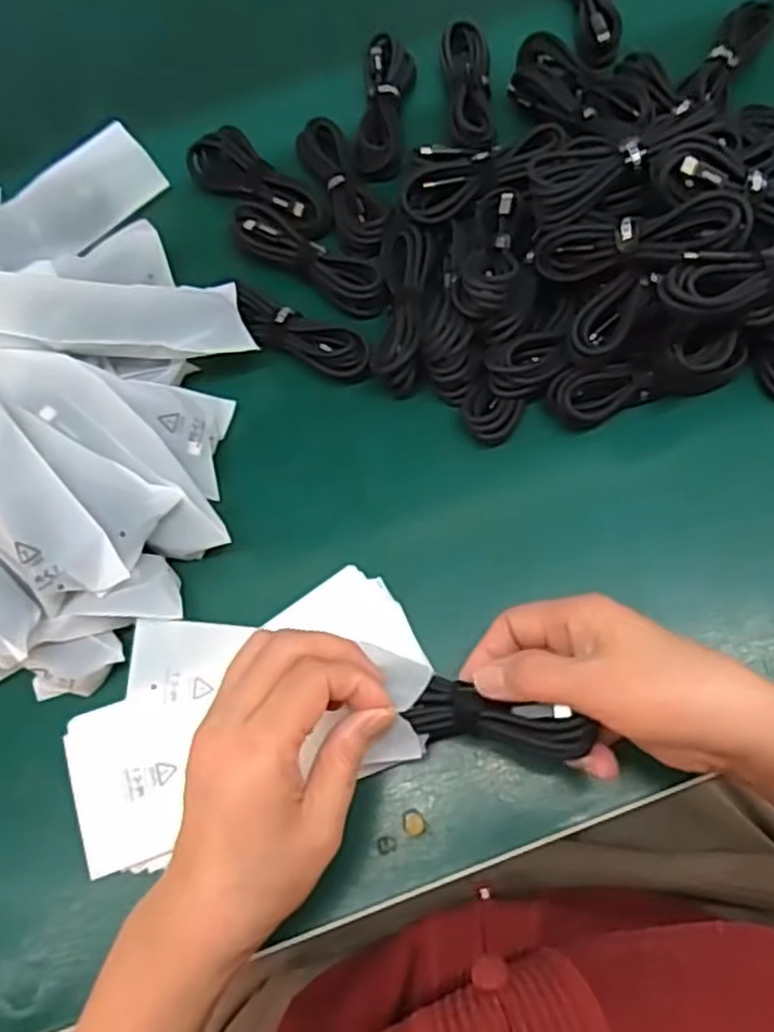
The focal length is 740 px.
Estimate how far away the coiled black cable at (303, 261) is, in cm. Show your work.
Opposite edges: (232, 214), (387, 303)
Actual size ≈ 11.2 cm
Size in the image = √((387 - 232)² + (303 - 214)²) = 179 px
Distance = focal length · actual size / size in the image = 740 · 11.2 / 179 = 46.3 cm
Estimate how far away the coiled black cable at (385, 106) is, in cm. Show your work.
Opposite edges: (390, 34), (372, 181)
Actual size ≈ 10.1 cm
Size in the image = √((390 - 372)² + (181 - 34)²) = 148 px
Distance = focal length · actual size / size in the image = 740 · 10.1 / 148 = 50.5 cm
